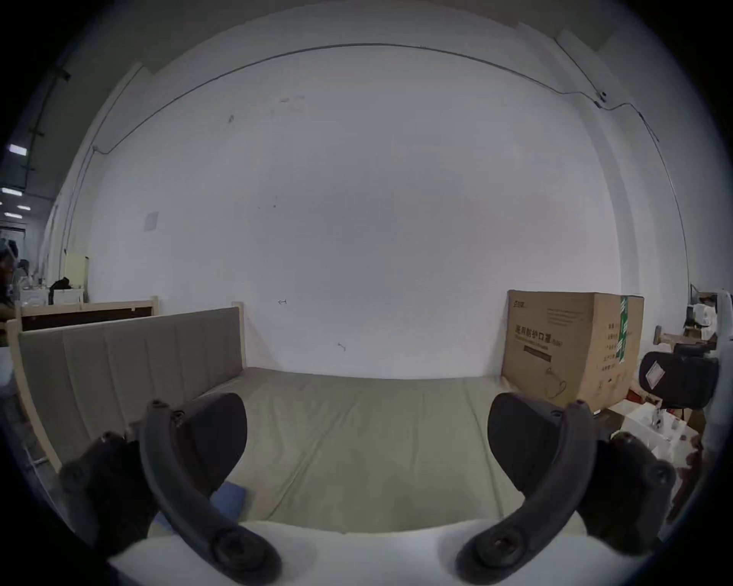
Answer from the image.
[request] What is the Euclidean distance between the spot at (279, 303) and the spot at (304, 447)?
A: 20 inches
B: 31 inches
[reply] B
[request] What is the Euclidean distance between the spot at (234, 204) and the spot at (452, 213)?
A: 23 inches
B: 245 inches
C: 51 inches
D: 112 inches
[reply] C
[request] What is the Euclidean distance between the spot at (398, 183) and the spot at (445, 314)?
A: 54 inches
B: 29 inches
C: 9 inches
D: 16 inches
[reply] B
[request] Need the closer of the spot at (304, 447) and the spot at (445, 314) to the camera.
A: the spot at (445, 314)
B: the spot at (304, 447)
[reply] B
